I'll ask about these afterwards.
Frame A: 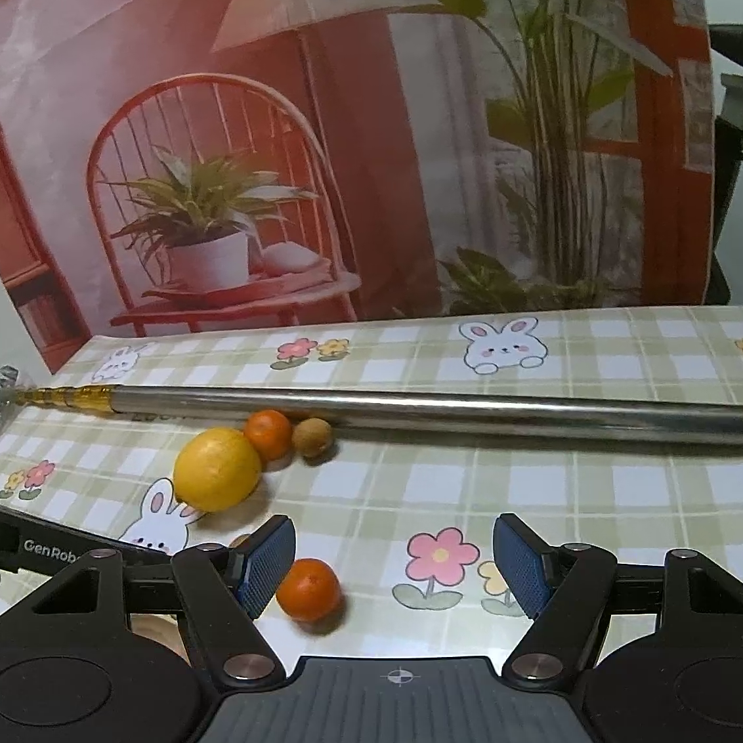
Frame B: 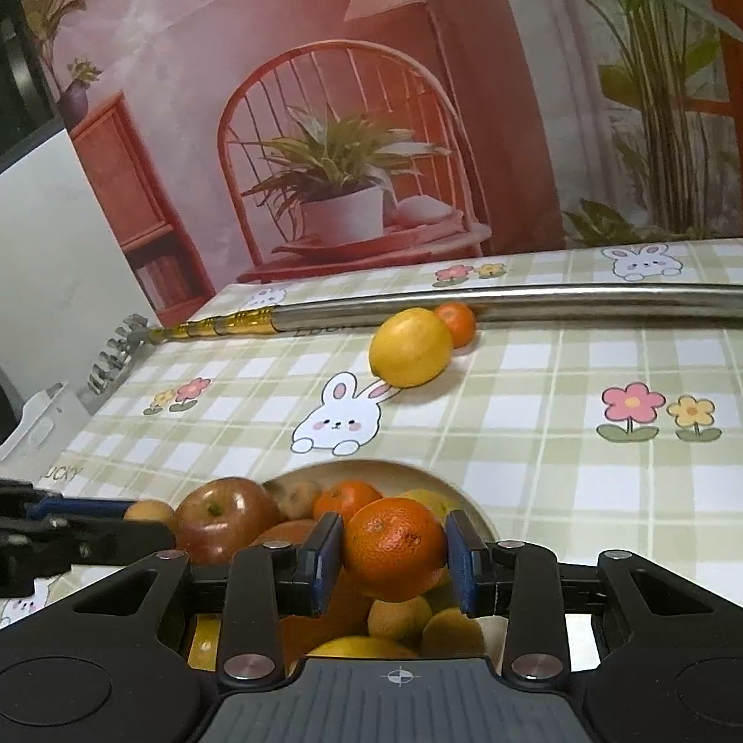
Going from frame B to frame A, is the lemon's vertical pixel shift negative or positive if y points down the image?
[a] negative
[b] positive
[b] positive
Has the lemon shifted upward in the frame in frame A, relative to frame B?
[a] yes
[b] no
[b] no
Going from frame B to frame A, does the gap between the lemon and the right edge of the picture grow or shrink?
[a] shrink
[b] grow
[b] grow
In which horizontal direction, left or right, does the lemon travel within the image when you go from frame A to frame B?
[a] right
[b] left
[a] right
